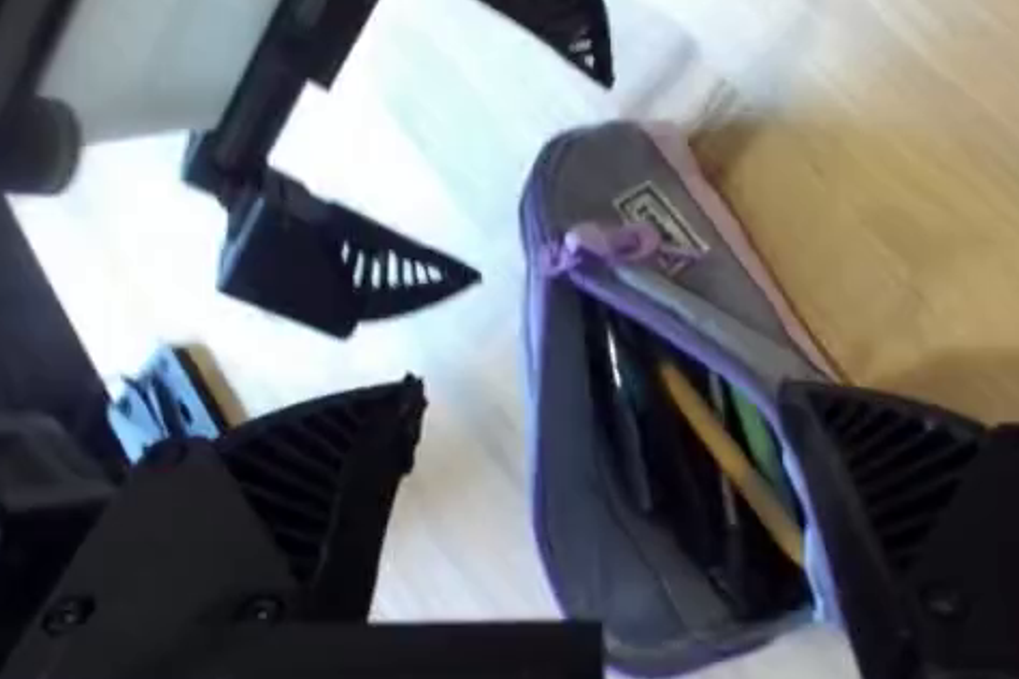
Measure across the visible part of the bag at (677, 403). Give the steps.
Actual size ≈ 21.6 cm
Edges: (668, 136), (687, 671)
Size in the image = √((687 - 668)² + (671 - 136)²) = 535 px
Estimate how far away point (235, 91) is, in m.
0.233
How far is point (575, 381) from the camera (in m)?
0.297
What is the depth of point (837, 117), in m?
0.337
